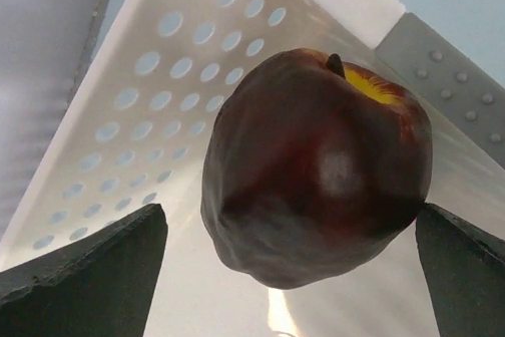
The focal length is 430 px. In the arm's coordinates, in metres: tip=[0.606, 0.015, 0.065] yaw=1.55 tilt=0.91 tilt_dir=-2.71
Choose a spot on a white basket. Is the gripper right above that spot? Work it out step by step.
White basket: at (346, 329)
Spot straight below the gripper: (290, 215)
Offset right in the picture ≈ 0.004 m
Offset up in the picture ≈ -0.058 m
Picture right, in the arm's axes = (cos(yaw), sin(yaw)) = (cos(1.55), sin(1.55)) = (0.021, 1.000)
Picture up, in the arm's axes = (-sin(yaw), cos(yaw)) = (-1.000, 0.021)
Move = offset right · picture right + offset up · picture up = 0.004 · (0.021, 1.000) + (-0.058) · (-1.000, 0.021) = (0.058, 0.003) m
Goal = tip + move = (0.606, 0.015) + (0.058, 0.003) = (0.664, 0.018) m
Distance to move = √(0.058² + 0.003²) = 0.058 m
Lined up (within 0.02 m)? 0.058 ≥ 0.02, so no
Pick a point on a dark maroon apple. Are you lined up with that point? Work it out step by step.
Dark maroon apple: at (316, 166)
Spot straight below the gripper: (290, 215)
Offset right in the picture ≈ 0.025 m
Offset up in the picture ≈ 0.021 m
Picture right, in the arm's axes = (cos(yaw), sin(yaw)) = (cos(1.55), sin(1.55)) = (0.021, 1.000)
Picture up, in the arm's axes = (-sin(yaw), cos(yaw)) = (-1.000, 0.021)
Move = offset right · picture right + offset up · picture up = 0.025 · (0.021, 1.000) + 0.021 · (-1.000, 0.021) = (-0.020, 0.025) m
Goal = tip + move = (0.606, 0.015) + (-0.020, 0.025) = (0.586, 0.040) m
Distance to move = √((-0.020)² + 0.025²) = 0.032 m
Lined up (within 0.02 m)? 0.032 ≥ 0.02, so no
